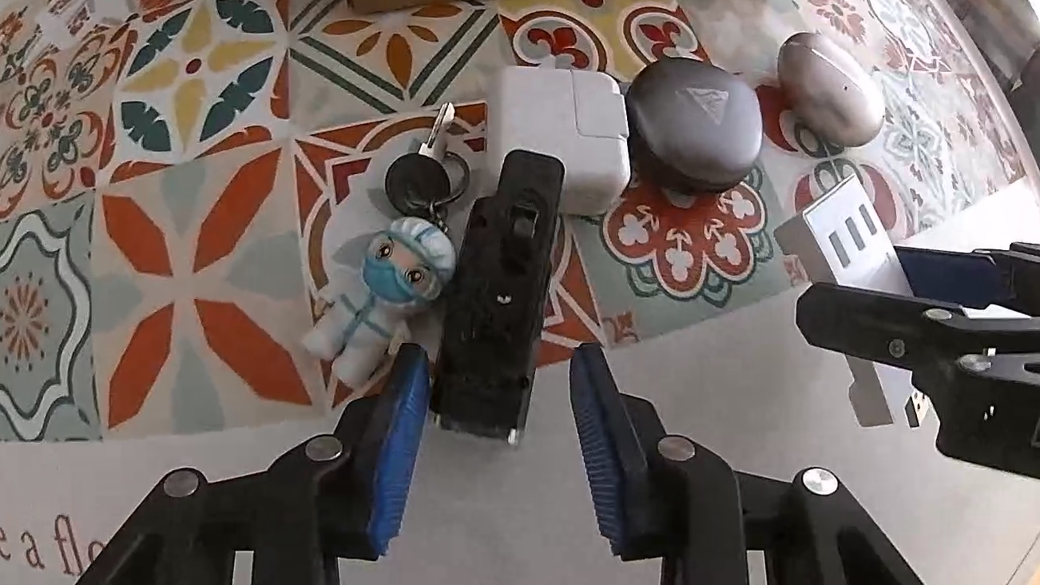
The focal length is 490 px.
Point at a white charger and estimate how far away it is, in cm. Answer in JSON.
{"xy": [564, 113], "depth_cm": 14.7}
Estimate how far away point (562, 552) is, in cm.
12.8
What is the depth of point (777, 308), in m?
0.16
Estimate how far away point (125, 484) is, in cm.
11.6
